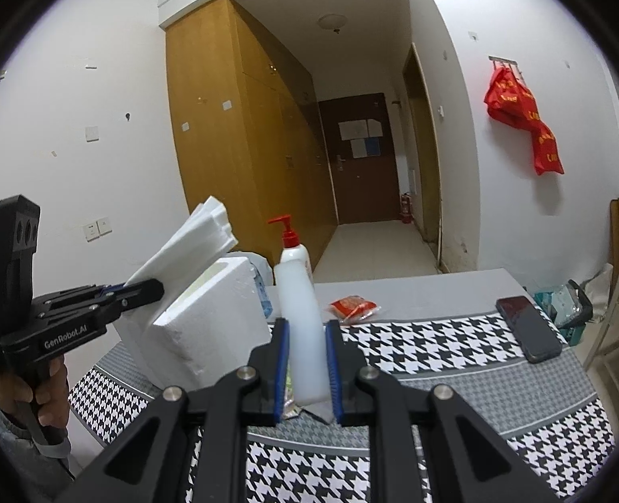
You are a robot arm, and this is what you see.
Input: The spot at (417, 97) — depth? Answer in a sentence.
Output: From where the picture was taken, the spot at (417, 97) is about 2.08 metres away.
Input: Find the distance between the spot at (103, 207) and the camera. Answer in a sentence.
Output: The picture puts the spot at (103, 207) at a depth of 0.94 metres.
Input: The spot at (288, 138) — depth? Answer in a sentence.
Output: The range from the camera to the spot at (288, 138) is 2.06 metres.
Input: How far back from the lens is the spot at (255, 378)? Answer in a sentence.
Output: The depth of the spot at (255, 378) is 0.07 metres.
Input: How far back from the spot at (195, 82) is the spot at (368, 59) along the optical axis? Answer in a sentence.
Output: The camera's distance to the spot at (368, 59) is greater than its distance to the spot at (195, 82) by 1.56 metres.
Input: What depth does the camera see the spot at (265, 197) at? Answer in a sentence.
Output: The picture puts the spot at (265, 197) at a depth of 1.57 metres.
